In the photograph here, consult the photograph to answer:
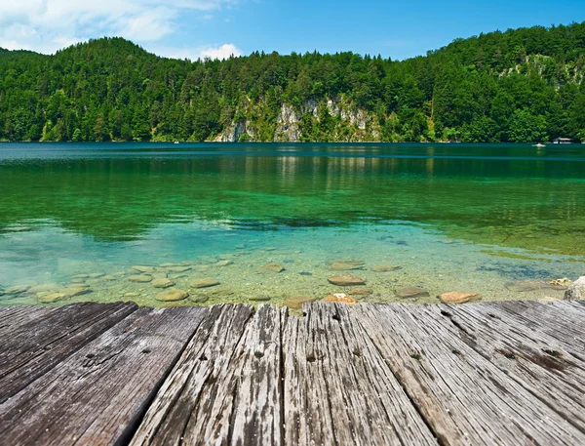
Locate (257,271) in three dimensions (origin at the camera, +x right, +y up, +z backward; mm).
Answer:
(-1062, -1496, -13305)

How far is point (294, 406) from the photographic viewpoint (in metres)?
2.73

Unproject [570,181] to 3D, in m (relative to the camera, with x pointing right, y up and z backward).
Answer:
(29.49, 4.44, -45.94)

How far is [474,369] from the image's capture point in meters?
3.32

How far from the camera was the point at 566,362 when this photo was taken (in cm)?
342

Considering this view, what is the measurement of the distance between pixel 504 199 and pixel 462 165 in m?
43.4

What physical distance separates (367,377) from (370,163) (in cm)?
7443

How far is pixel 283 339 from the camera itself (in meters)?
3.78

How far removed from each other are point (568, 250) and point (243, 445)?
17.4 meters

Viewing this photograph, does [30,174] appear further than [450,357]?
Yes

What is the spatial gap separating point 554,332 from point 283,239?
14214 millimetres

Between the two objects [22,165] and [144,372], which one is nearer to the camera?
[144,372]

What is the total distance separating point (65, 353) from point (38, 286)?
392 inches

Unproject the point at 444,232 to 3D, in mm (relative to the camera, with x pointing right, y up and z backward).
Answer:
(6850, -441, -19594)

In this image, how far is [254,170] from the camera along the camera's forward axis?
5997cm

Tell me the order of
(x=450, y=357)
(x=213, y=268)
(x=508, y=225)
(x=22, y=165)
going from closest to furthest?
(x=450, y=357) < (x=213, y=268) < (x=508, y=225) < (x=22, y=165)

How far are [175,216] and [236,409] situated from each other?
72.9 ft

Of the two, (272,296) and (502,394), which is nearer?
(502,394)

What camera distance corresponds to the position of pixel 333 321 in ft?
13.9

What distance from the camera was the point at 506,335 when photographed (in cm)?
402

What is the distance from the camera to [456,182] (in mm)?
45281

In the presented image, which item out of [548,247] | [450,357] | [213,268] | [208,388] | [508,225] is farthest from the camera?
[508,225]

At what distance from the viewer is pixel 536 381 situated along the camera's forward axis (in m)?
3.12
